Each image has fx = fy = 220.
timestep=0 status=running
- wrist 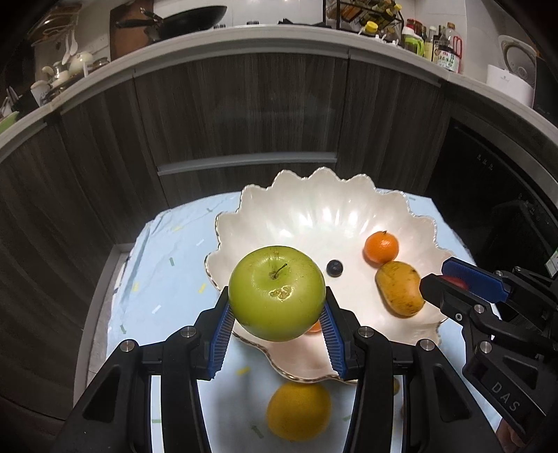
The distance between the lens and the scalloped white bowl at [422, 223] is 0.244 m.
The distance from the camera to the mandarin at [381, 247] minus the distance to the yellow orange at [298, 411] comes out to 0.123 m.
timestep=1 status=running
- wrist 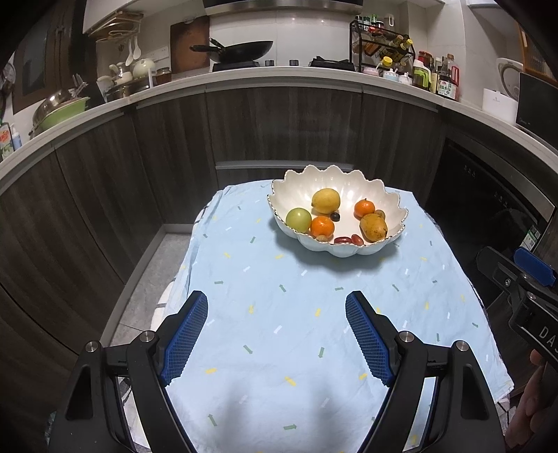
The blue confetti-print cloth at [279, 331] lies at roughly 0.270 m from the camera.
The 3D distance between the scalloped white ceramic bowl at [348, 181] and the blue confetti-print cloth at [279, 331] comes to 0.388 m.
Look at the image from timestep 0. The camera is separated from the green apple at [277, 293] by 0.085 m.
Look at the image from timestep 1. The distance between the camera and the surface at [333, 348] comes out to 0.248 m.
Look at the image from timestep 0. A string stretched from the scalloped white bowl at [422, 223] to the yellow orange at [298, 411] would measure 0.265 m.
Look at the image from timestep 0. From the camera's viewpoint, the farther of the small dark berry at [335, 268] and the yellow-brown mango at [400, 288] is the small dark berry.
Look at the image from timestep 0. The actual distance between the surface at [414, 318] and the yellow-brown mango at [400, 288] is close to 0.042 m.
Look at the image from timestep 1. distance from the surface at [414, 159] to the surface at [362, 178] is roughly 0.512 m
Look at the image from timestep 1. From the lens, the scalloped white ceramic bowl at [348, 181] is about 0.496 m away.
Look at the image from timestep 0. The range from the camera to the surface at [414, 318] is 0.192 m.
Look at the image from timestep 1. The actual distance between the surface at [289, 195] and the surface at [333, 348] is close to 0.329 m.
